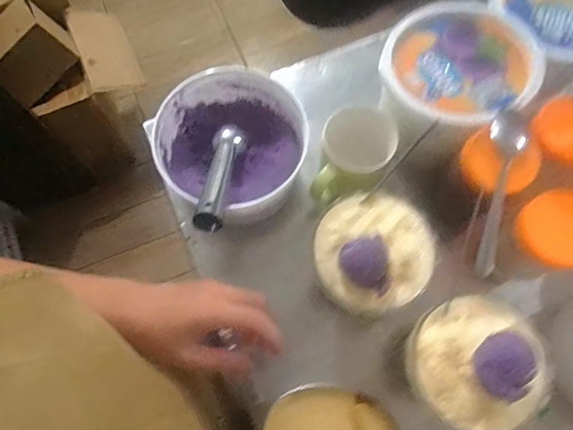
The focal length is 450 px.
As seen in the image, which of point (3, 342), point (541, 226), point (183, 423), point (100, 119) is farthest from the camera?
point (100, 119)

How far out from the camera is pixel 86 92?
117.5 centimetres

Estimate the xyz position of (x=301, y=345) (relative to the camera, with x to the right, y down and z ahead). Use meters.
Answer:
(0.018, 0.156, 0.538)

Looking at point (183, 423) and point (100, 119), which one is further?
point (100, 119)

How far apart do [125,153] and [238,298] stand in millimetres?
1167

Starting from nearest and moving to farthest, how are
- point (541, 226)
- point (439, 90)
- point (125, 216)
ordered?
point (541, 226)
point (439, 90)
point (125, 216)

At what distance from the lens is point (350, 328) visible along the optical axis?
53.4cm

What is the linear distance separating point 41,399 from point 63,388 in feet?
0.04

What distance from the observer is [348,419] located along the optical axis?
18.58 inches

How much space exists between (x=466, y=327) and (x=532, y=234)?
109 mm

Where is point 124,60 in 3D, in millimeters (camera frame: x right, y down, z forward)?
(-437, -417, 1202)

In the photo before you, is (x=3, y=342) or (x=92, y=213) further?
(x=92, y=213)

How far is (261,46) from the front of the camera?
166.2 cm

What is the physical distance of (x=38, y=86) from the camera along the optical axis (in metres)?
1.14

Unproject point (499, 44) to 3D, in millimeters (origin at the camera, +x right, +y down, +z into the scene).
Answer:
(246, -197, 519)

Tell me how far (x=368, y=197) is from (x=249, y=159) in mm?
159

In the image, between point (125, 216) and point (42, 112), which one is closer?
point (42, 112)

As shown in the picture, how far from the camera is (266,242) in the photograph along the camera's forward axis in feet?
1.92

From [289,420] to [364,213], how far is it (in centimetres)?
23.1

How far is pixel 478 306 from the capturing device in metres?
0.43

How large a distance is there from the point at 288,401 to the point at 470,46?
45.2cm

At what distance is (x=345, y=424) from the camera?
471 millimetres

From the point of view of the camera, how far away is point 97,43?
1190 millimetres
